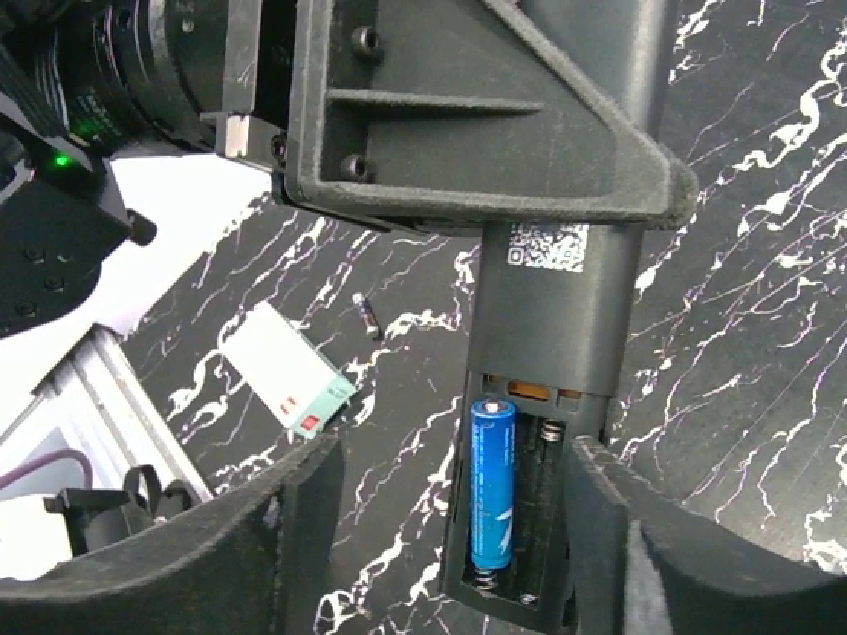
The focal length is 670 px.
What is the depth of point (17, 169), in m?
0.198
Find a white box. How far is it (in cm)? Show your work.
Pixel: (295, 380)
Opposite edges: (260, 396), (310, 345)
Size in pixels = sqrt((310 - 260)^2 + (396 - 345)^2) = 71 px
Actual size: about 5.7 cm
Depth = focal length * actual size / size in pixels = 670 * 5.7 / 71 = 53.8 cm
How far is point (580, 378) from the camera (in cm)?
15.0
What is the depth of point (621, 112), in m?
0.139
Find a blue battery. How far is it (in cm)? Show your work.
Pixel: (494, 412)
Opposite edges: (493, 400), (493, 571)
Size in pixels = 571 - 400 = 171 px
Actual size: about 4.2 cm
Depth = focal length * actual size / size in pixels = 670 * 4.2 / 171 = 16.5 cm
